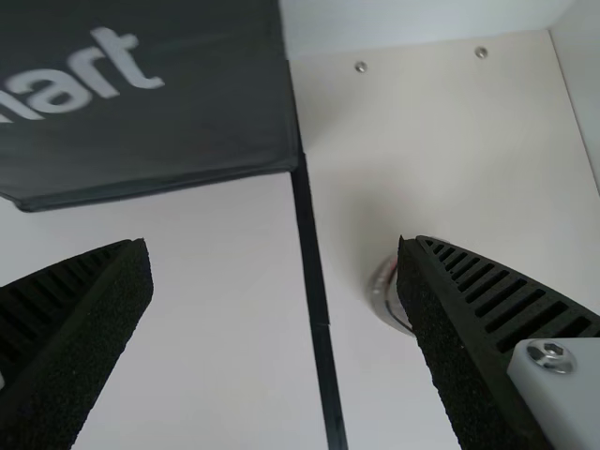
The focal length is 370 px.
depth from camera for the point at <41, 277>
~8.8 cm
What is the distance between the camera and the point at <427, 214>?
~38.0 cm
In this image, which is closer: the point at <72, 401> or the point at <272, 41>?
the point at <72, 401>
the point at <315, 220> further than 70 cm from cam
nope
